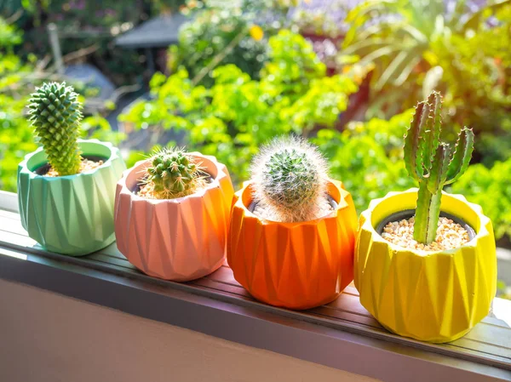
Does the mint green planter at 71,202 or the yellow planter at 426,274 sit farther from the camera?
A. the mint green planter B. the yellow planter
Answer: A. the mint green planter
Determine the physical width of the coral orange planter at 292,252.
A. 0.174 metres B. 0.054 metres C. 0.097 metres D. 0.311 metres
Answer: C. 0.097 metres
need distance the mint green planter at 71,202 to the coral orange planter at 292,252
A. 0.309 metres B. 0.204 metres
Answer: B. 0.204 metres
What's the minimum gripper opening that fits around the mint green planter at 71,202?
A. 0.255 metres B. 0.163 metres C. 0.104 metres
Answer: C. 0.104 metres
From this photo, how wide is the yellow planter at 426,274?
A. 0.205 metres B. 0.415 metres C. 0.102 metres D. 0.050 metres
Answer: C. 0.102 metres
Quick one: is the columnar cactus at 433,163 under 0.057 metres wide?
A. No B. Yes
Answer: B. Yes
